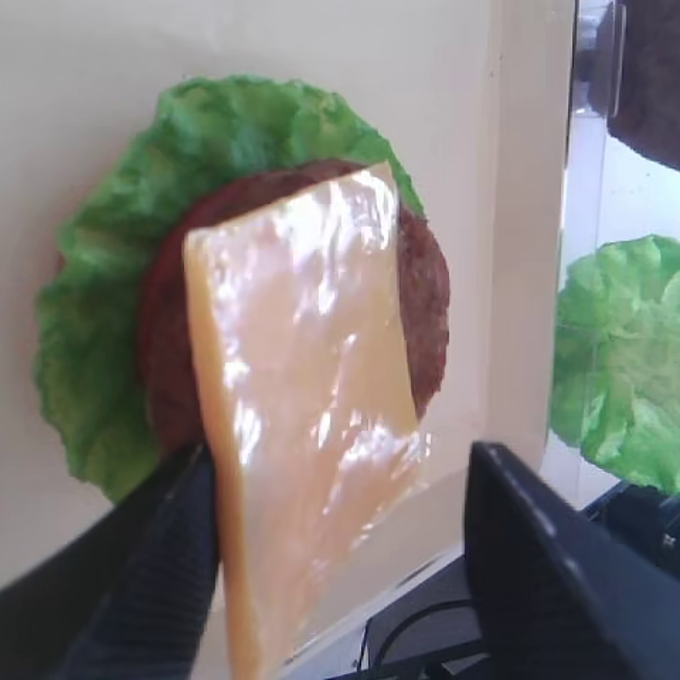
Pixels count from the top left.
Estimate the distance from the camera to the cheese. Roughly 13.3 cm.
Robot self-check: advance 2 cm in gripper direction; still short of the patty at column 163, row 343? Yes.
How much lateral travel brings the tool tip in line with the patty at column 163, row 343? 3.8 cm left.
Which direction and how far sideways to align the fingertips with the cheese? 0.5 cm left.
